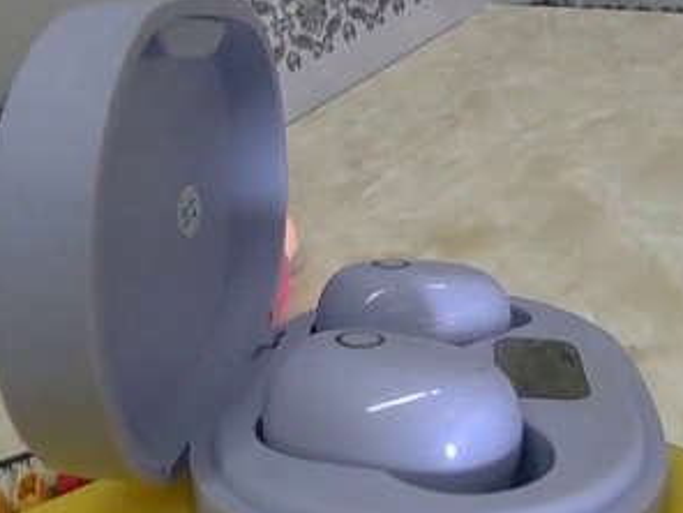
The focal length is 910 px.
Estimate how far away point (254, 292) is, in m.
0.102
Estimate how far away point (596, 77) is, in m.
0.631
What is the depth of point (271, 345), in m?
0.093
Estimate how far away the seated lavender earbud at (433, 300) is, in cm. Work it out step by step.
Physical span ≈ 2.0 cm
Endpoints: (324, 289), (509, 308)
Span in pixels = √((509 − 324)² + (308 − 289)²) = 186 px
Depth = focal length × physical span / span in pixels = 910 × 2.0 / 186 = 9.8 cm
